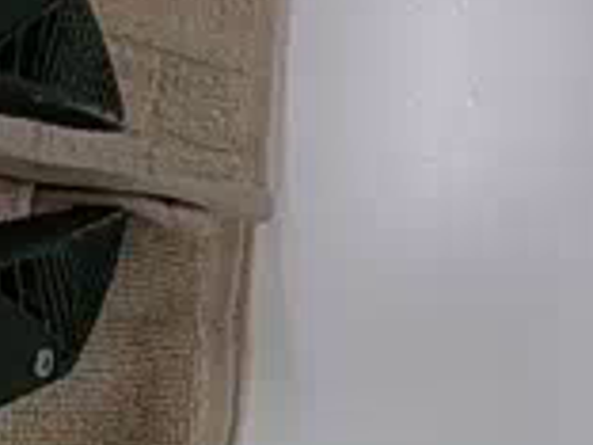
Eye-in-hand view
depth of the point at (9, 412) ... 0.21 m.
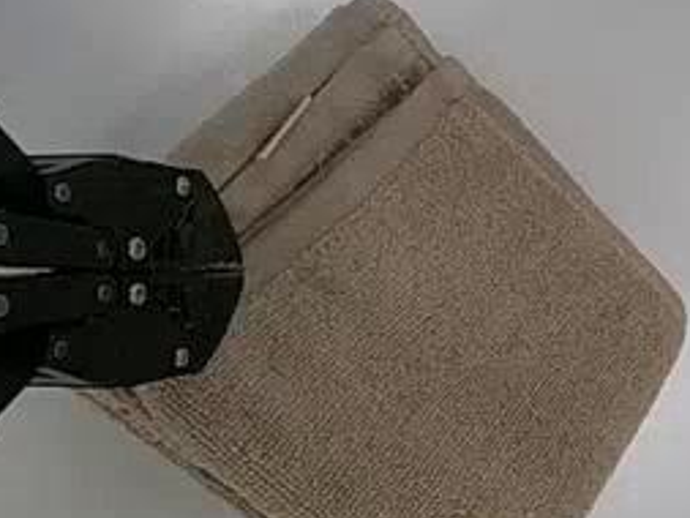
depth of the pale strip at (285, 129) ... 0.22 m.
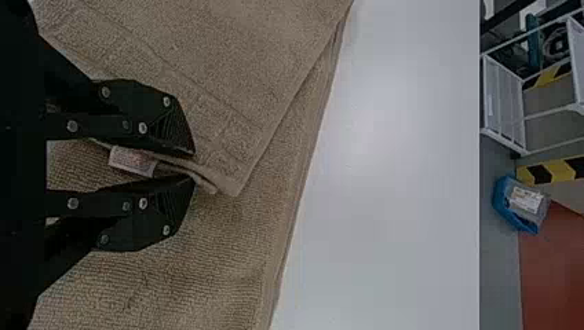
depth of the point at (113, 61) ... 0.21 m.
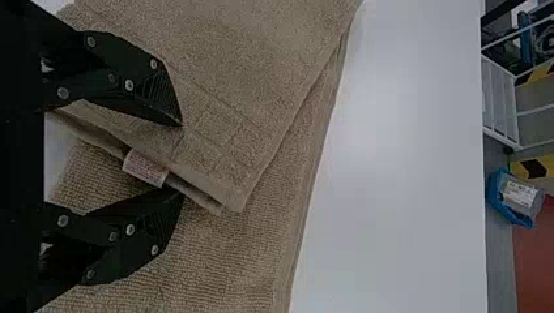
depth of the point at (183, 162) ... 0.19 m.
